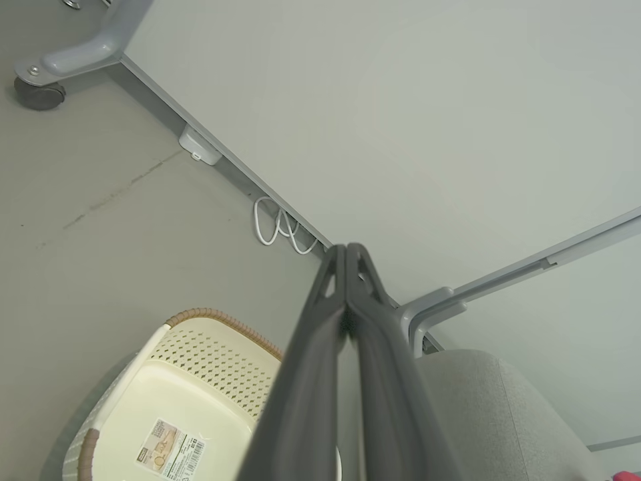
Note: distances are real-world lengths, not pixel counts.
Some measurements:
- direct distance pixel (106, 230)–pixel (110, 37): 37 cm
- pixel (53, 185) distance from lens: 53 cm
- the basket at (209, 347) depth from viewpoint: 48 cm
